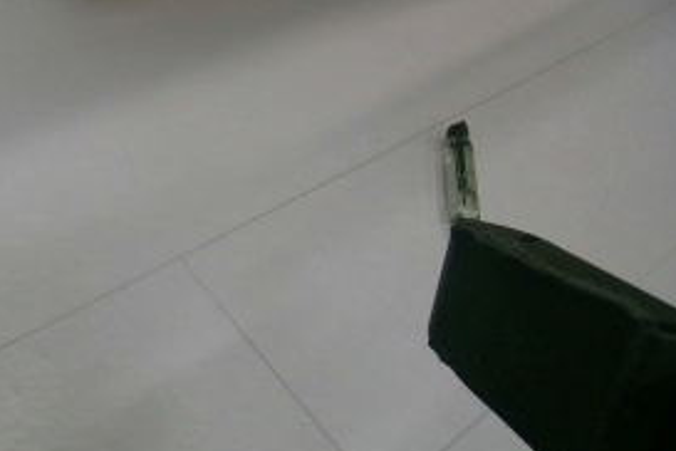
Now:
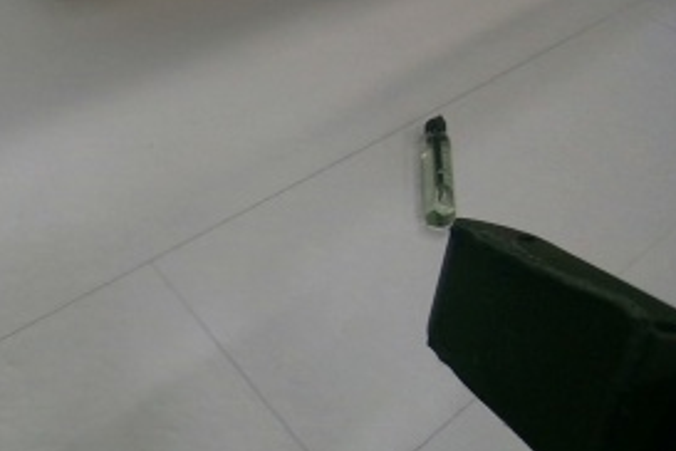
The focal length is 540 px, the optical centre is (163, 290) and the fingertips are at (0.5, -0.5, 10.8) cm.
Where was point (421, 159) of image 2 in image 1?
[444, 163]
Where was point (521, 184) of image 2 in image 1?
[542, 190]
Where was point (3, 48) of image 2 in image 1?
[24, 46]
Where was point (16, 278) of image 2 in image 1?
[45, 272]
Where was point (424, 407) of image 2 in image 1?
[453, 406]
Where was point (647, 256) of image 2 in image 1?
[668, 262]
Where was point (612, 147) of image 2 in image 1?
[630, 156]
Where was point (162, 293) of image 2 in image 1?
[191, 289]
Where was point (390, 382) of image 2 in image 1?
[418, 381]
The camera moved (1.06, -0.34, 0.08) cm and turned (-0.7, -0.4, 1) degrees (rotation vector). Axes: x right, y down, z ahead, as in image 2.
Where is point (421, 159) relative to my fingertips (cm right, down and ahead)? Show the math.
Match in image 1: (444, 163)
Lens distortion: small
Corrected for the turn = (444, 163) rotated by (0.7, 0.4, -1) degrees = (447, 151)
Disparity in x = 447 - 421 = 26 px
Pixels from centre = 447 - 163 = 284 px
Depth = (focal length × move right - pixels from centre × move ahead) / disparity = (540 × 1.06 - 284 × 0.08) / 26 = (572.4 - 22.72) / 26 = 549.68 / 26 = 21.1 cm
Right of the camera = (x - centre x) × depth / focal length = (421 - 163) × 21.1 / 540 = 10.1 cm
Down from the camera = (y - centre y) × depth / focal length = (159 - 290) × 21.1 / 540 = -5.1 cm
Offset = (right, down, depth) - fingertips = (10.1, -5.1, 21.1) - (0.5, -0.5, 10.8) = (9.6, -4.6, 10.3) cm
Would the fingertips close on that exact spot? no
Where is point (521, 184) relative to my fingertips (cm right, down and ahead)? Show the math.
Match in image 1: (542, 190)
Lens distortion: small
Corrected for the turn = (542, 190) rotated by (0.7, 0.4, -1) degrees = (547, 176)
Disparity in x = 547 - 521 = 26 px
Pixels from centre = 547 - 163 = 384 px
Depth = (focal length × move right - pixels from centre × move ahead) / disparity = (540 × 1.06 - 384 × 0.08) / 26 = (572.4 - 30.72) / 26 = 541.68 / 26 = 20.8 cm
Right of the camera = (x - centre x) × depth / focal length = (521 - 163) × 20.8 / 540 = 13.8 cm
Down from the camera = (y - centre y) × depth / focal length = (184 - 290) × 20.8 / 540 = -4.1 cm
Offset = (right, down, depth) - fingertips = (13.8, -4.1, 20.8) - (0.5, -0.5, 10.8) = (13.3, -3.6, 10.0) cm
Would the fingertips close on that exact spot? no
